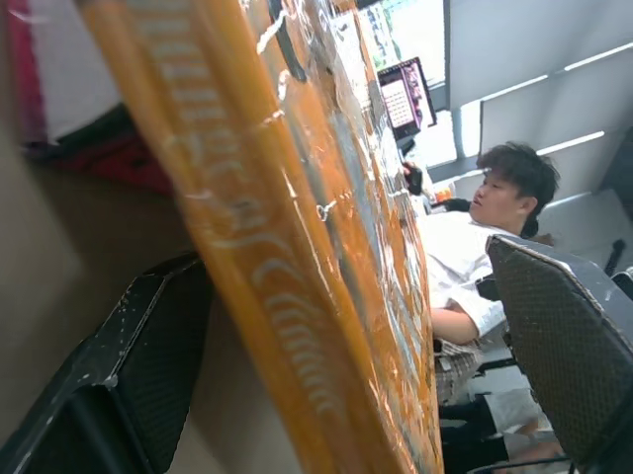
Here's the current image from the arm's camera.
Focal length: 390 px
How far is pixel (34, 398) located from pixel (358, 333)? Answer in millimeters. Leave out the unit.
58
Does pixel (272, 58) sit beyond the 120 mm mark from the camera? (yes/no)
No.
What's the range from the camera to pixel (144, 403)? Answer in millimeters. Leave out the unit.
64
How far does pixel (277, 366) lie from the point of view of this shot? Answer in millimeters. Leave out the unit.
63
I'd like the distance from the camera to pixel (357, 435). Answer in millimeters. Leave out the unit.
67
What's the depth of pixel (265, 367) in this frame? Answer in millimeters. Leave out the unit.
63
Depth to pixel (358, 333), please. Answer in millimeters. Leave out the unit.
65
